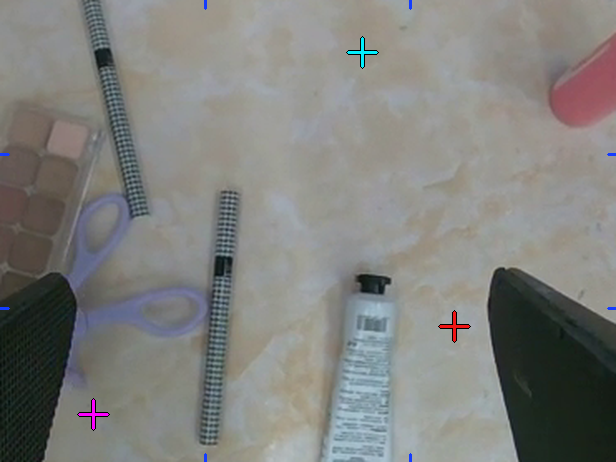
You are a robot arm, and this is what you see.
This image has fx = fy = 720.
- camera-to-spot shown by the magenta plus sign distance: 0.363 m
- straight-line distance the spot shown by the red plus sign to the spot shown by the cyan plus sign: 0.159 m
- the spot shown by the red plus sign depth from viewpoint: 0.387 m
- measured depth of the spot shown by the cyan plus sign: 0.402 m
